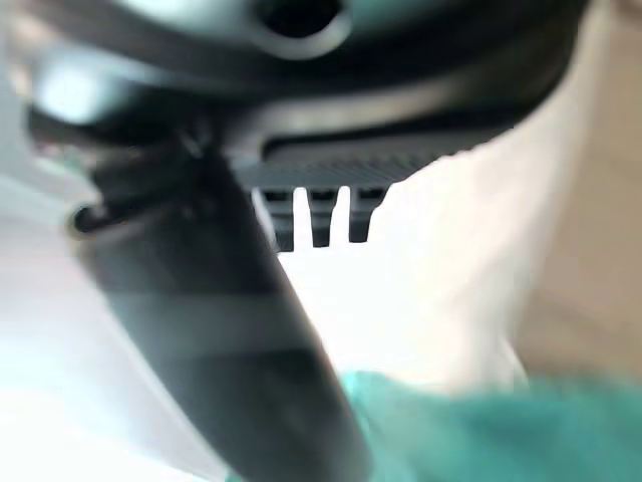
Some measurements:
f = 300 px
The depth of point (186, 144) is 6.1 cm.
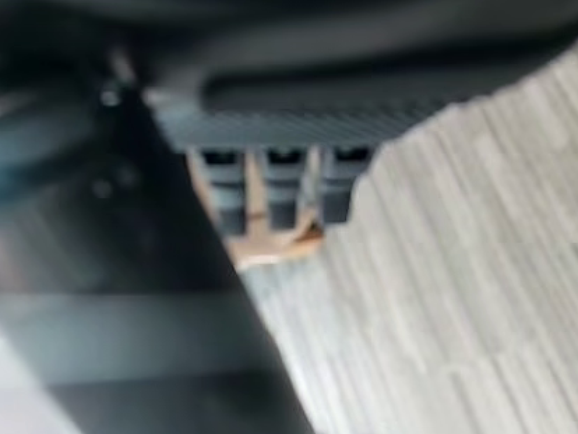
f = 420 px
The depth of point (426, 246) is 95.5 cm.
